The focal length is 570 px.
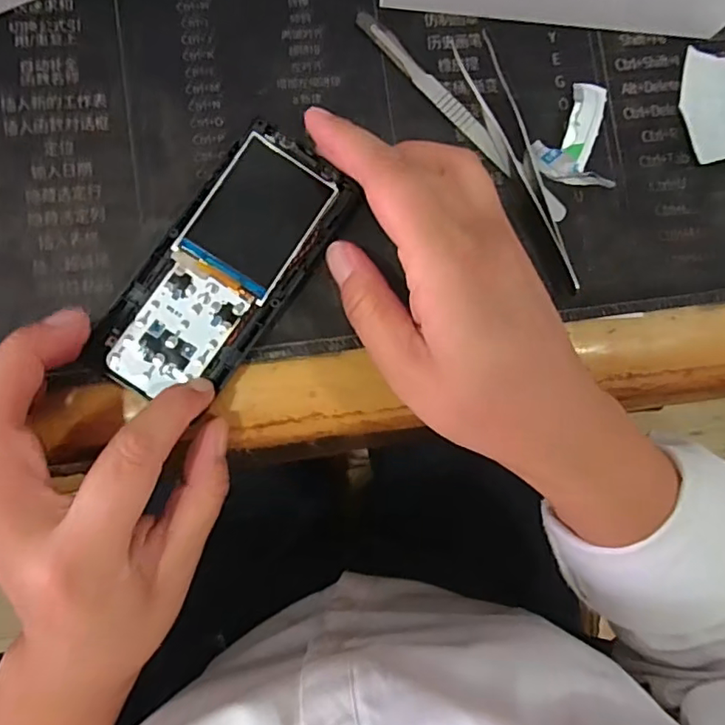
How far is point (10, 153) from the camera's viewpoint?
0.24 meters

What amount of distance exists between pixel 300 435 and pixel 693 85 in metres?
0.26

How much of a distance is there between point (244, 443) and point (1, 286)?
0.12m

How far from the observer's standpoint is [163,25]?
0.25 metres

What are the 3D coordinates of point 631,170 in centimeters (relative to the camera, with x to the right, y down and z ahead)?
(13.3, -9.5, 27.4)

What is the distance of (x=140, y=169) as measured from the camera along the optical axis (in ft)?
0.81

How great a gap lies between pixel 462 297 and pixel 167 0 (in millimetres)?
198

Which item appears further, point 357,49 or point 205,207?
point 357,49

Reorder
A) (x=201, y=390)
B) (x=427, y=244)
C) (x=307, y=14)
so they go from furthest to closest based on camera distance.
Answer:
(x=307, y=14) → (x=201, y=390) → (x=427, y=244)

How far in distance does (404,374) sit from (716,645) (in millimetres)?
193

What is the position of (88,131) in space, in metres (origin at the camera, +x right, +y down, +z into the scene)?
(-0.118, -0.100, 0.247)

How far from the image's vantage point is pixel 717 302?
0.28 meters

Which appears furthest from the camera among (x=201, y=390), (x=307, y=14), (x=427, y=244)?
(x=307, y=14)

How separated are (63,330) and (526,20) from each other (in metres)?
0.25

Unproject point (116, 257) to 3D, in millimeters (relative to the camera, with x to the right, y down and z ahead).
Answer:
(-105, -45, 245)

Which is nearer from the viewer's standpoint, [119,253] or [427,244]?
[427,244]

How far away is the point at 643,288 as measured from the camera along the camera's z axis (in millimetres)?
273

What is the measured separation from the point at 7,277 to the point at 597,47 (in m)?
0.29

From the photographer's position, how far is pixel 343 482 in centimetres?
58.8

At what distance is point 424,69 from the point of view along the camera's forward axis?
0.867 ft

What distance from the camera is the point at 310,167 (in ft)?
0.80

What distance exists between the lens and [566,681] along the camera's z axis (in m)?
0.24
